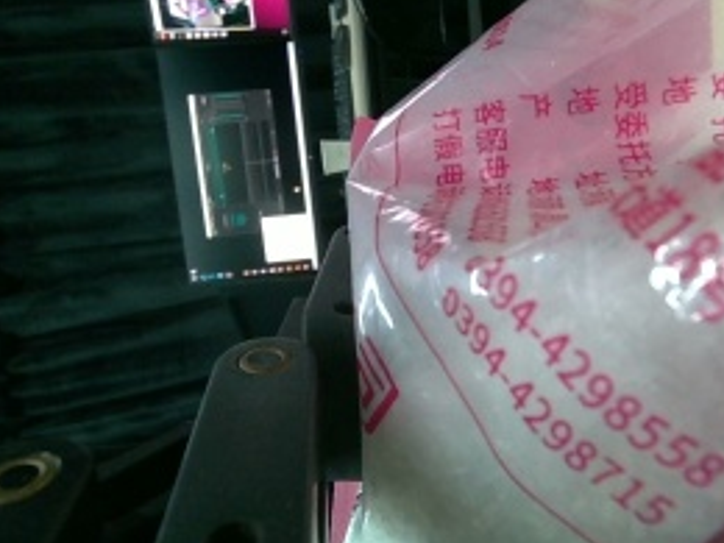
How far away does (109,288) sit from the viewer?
2.615 m

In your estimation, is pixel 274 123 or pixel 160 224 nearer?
pixel 274 123

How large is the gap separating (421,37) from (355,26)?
21.8cm

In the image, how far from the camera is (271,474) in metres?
0.066

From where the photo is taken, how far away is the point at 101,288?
2615 millimetres

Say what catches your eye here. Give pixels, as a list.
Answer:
- bag [680, 296]

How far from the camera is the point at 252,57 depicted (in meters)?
2.086

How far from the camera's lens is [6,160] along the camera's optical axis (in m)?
2.540

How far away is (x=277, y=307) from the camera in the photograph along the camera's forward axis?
239.1cm

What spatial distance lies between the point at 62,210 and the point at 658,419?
2.803 meters

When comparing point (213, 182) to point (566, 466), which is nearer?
point (566, 466)

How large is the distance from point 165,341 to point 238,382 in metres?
2.690

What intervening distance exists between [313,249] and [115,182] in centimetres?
95.0

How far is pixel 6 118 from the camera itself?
2515 millimetres

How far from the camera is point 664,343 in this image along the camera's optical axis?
5.7 centimetres

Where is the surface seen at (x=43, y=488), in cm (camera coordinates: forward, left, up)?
(6.8, 3.3, -2.3)

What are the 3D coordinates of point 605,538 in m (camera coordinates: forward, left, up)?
(0.062, -0.026, -0.029)

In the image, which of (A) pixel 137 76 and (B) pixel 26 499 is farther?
(A) pixel 137 76
